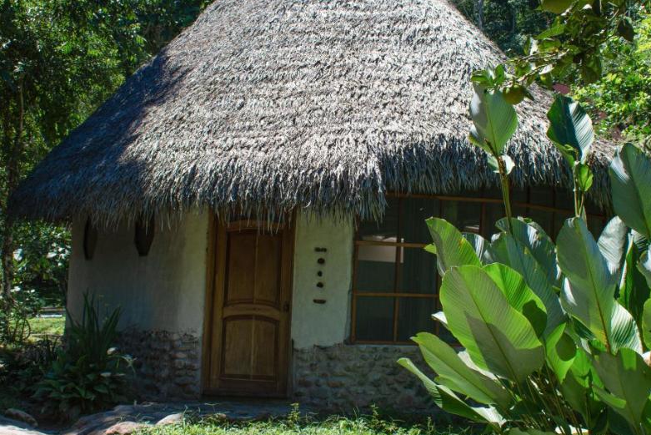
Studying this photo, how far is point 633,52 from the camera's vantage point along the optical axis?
8.56m

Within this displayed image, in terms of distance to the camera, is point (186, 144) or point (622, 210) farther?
point (186, 144)

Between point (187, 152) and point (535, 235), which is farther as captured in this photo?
point (187, 152)

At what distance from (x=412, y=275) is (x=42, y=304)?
21.3 ft

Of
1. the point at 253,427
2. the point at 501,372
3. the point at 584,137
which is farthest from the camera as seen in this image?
the point at 253,427

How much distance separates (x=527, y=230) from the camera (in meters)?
2.60

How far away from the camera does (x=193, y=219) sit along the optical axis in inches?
269

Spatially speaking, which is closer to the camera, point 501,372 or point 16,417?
point 501,372

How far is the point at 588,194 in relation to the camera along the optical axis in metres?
6.81

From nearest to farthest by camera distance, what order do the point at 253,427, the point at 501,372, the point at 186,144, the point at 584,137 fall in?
the point at 501,372
the point at 584,137
the point at 253,427
the point at 186,144

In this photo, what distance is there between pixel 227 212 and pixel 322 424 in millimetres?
1760

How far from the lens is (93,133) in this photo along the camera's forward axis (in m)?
7.67

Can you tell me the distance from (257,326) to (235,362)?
34 cm

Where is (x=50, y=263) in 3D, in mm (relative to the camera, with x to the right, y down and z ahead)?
(-4618, 767, 14034)

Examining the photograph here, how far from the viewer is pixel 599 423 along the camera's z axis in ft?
6.93

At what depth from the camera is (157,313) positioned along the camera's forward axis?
273 inches

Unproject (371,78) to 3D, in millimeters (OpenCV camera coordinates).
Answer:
(365, -1109, 6633)

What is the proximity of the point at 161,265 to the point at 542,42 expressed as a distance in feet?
16.5

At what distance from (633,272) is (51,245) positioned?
1232 centimetres

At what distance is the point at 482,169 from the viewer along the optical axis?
6202 millimetres

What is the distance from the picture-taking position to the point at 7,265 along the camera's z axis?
34.1 feet

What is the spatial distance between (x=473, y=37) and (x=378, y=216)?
2.24m

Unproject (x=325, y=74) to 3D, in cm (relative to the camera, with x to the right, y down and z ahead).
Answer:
(0, -116, 675)
